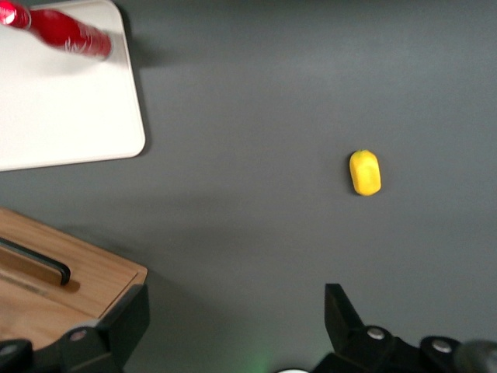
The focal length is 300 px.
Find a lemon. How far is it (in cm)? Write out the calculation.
Position in the image: (363, 172)
Edges: (360, 149), (369, 195)
Apparent span = sqrt((369 - 360)^2 + (195 - 149)^2) = 47 px
Actual span: about 8.1 cm
Depth = focal length * actual span / apparent span = 300 * 8.1 / 47 = 51.7 cm
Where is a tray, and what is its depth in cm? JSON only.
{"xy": [70, 116], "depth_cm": 55.4}
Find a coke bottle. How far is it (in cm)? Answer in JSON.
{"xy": [68, 32], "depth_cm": 40.9}
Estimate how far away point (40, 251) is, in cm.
54.5
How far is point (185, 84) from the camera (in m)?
0.53
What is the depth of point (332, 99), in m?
0.52
